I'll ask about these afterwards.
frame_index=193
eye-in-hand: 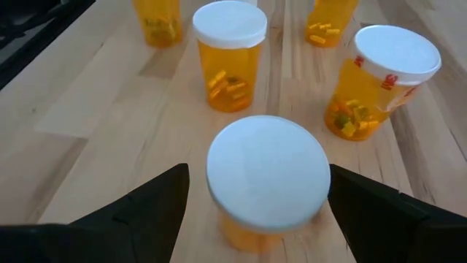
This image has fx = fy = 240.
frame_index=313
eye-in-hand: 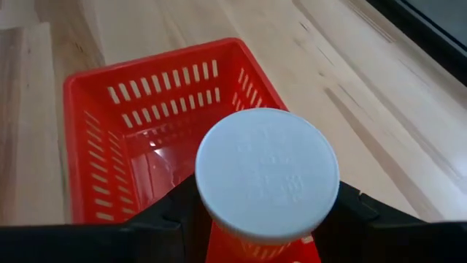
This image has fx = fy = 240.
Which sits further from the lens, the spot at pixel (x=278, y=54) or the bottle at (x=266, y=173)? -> the spot at pixel (x=278, y=54)
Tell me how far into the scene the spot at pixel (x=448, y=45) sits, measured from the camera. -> 24.3 centimetres
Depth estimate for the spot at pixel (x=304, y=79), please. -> 22.4 centimetres
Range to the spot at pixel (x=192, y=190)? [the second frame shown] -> 7.8 centimetres
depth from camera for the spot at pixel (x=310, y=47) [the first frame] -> 24.0 centimetres
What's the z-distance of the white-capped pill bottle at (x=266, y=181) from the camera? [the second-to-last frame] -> 8.1 centimetres
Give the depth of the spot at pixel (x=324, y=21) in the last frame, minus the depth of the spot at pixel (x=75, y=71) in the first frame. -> 6.5 centimetres
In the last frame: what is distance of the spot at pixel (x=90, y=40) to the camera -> 23.5 centimetres
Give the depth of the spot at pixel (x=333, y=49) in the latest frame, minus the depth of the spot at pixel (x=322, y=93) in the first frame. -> 4.8 centimetres
